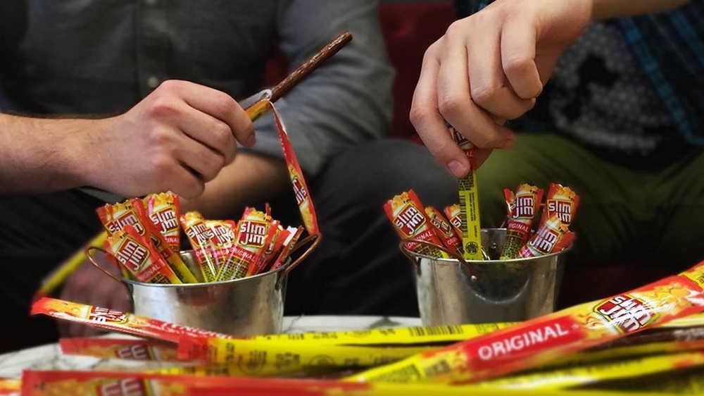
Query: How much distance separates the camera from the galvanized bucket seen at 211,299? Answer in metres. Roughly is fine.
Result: 0.66 metres
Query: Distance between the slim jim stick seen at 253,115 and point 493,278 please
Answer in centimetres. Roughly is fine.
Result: 19 centimetres
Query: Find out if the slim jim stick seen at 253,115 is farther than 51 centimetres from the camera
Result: Yes
